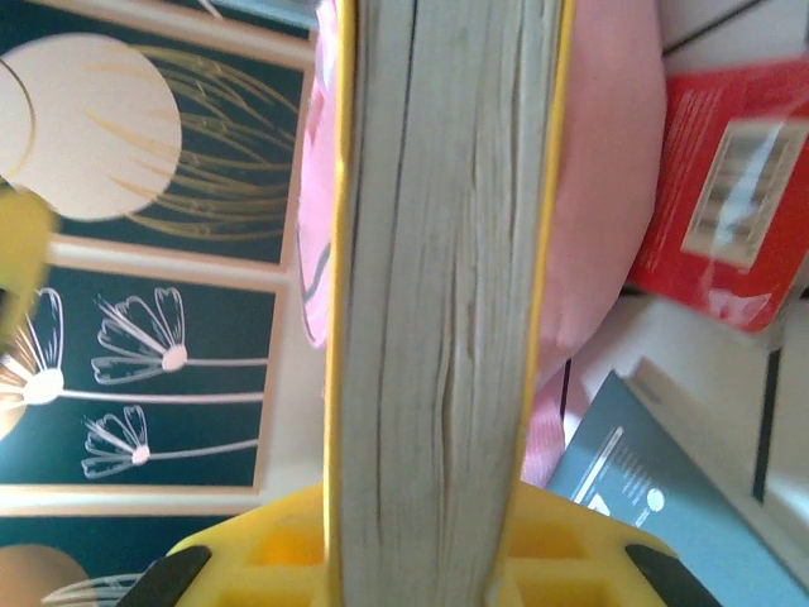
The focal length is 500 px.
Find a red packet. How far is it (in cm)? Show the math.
Position in the image: (726, 245)
Endpoints: (708, 315), (759, 64)
Span in the image = sqrt((759 - 708)**2 + (315 - 64)**2) = 256 px
True span ~ 7.9 cm
Distance from the camera = focal length * true span / span in the image = 500 * 7.9 / 256 = 15.4 cm
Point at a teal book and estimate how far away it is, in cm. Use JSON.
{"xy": [638, 468], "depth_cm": 17.8}
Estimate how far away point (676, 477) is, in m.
0.162
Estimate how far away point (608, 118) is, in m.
0.180
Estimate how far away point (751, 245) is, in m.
0.148
